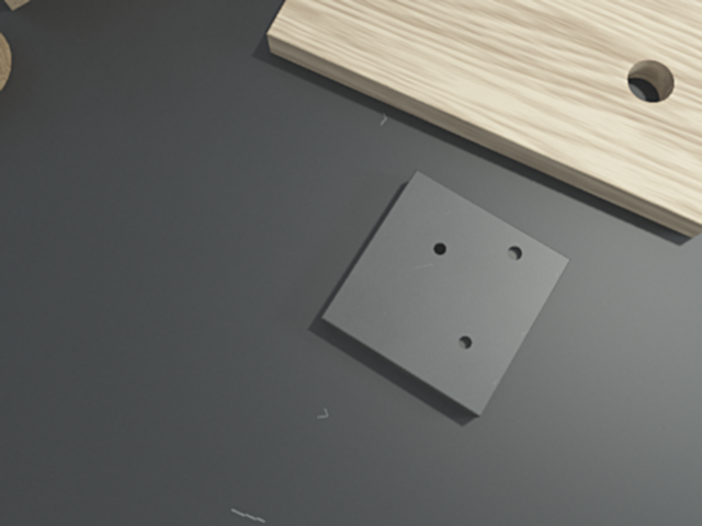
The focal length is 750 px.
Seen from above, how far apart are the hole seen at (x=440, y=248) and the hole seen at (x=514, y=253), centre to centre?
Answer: 3.1 cm.
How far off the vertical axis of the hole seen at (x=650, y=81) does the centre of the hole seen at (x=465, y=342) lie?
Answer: 14.1 cm.
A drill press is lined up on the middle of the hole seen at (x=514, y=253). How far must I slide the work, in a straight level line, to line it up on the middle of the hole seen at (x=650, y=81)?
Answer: 9.8 cm.
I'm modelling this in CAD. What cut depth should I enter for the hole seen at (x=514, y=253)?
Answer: 0.4 cm.
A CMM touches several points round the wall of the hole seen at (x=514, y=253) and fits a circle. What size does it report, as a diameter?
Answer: 0.6 cm.
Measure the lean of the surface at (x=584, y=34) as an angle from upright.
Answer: 90 deg.
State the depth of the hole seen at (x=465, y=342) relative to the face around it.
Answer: 0.5 cm.
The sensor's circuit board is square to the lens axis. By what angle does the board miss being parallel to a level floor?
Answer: 14 deg.
